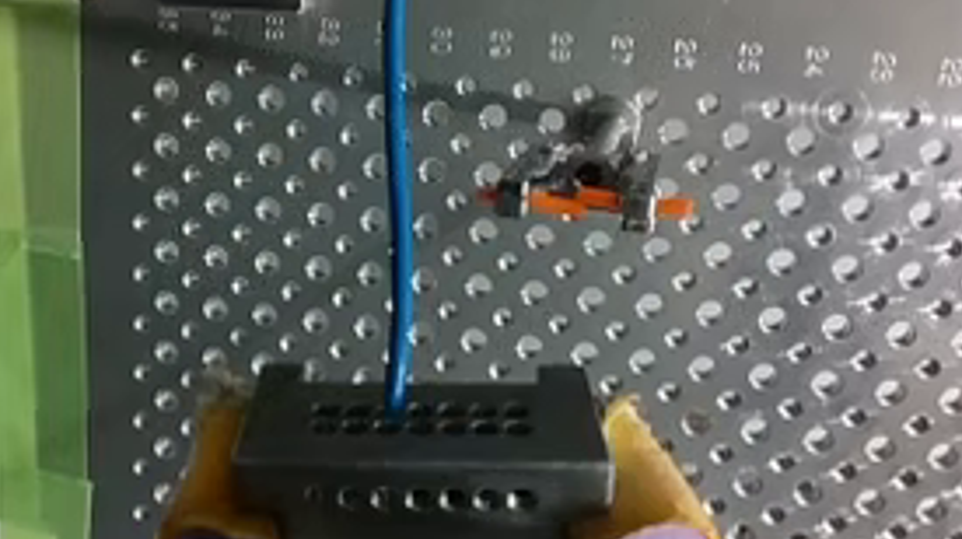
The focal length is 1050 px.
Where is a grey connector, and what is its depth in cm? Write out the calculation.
Pixel: (421, 442)
Edge pixels: (236, 458), (610, 458)
Span in pixels = 610 − 236 = 374 px
Physical span ≈ 4.4 cm
Distance = focal length × physical span / span in pixels = 1050 × 4.4 / 374 = 12.4 cm
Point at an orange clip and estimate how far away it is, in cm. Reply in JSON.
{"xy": [585, 194], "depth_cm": 20.4}
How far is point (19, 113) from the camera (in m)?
0.398
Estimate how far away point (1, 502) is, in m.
0.443
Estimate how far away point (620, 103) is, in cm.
35.0
